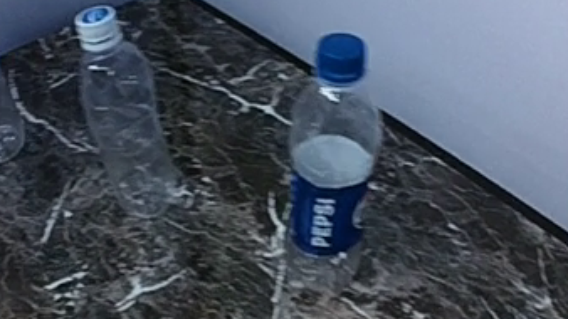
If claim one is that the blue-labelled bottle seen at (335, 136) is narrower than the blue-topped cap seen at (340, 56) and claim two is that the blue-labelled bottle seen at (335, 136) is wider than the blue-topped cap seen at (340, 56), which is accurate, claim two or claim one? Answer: claim two
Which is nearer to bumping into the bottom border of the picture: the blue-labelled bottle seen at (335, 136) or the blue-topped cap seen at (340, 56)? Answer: the blue-labelled bottle
